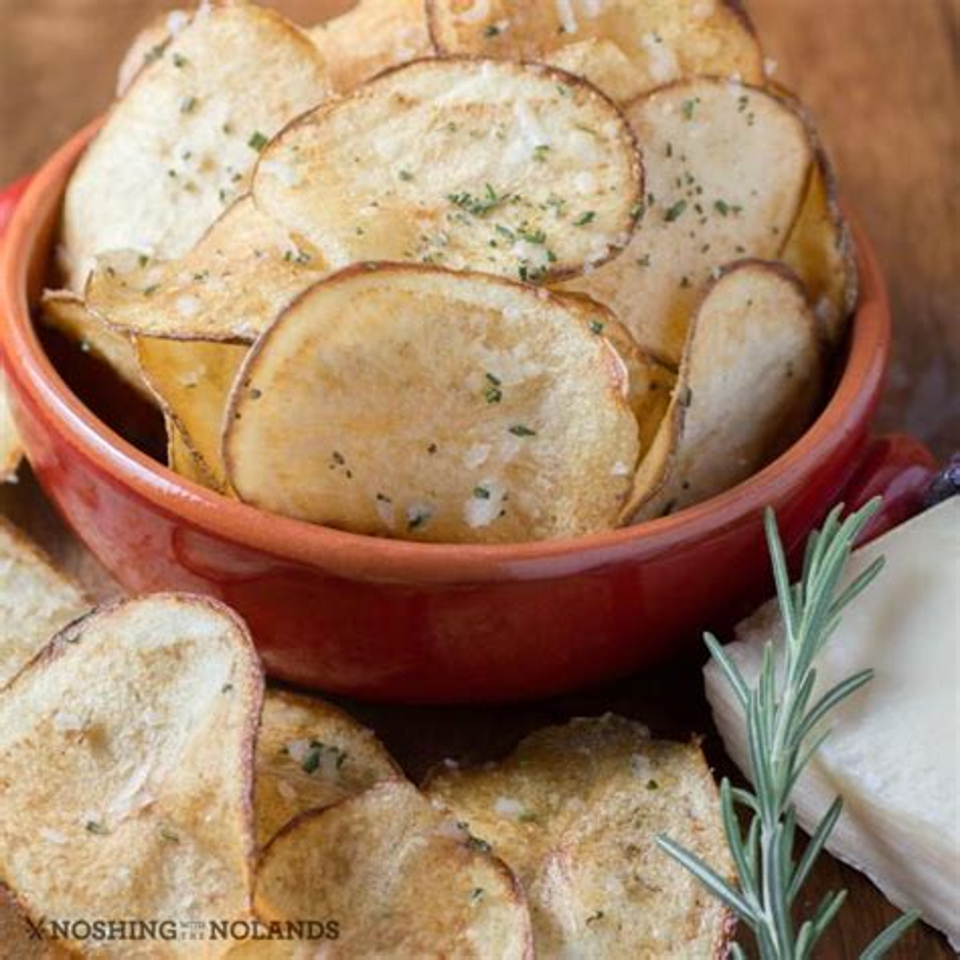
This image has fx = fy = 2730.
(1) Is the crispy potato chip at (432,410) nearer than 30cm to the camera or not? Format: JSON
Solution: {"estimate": false}
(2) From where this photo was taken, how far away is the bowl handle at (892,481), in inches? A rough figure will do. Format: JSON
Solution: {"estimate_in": 18}
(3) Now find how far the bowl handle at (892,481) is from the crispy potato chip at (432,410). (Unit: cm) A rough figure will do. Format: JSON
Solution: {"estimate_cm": 10}
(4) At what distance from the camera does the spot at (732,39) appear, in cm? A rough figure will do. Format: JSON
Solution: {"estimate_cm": 47}
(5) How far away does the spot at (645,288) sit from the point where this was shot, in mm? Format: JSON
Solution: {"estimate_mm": 440}
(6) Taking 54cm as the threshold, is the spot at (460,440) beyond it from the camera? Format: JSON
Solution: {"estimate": false}
